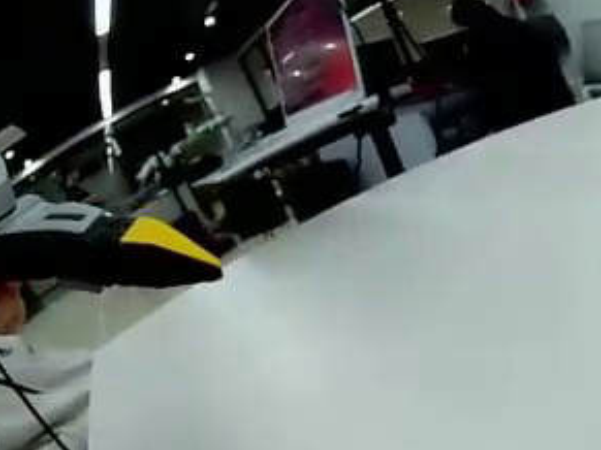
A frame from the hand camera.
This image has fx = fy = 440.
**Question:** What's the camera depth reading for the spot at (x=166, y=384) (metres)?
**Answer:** 0.306 metres

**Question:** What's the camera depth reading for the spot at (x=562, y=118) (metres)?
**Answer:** 0.690 metres

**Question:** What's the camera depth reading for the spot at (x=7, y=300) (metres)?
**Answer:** 0.215 metres

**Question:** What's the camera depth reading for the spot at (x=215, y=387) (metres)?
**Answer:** 0.272 metres

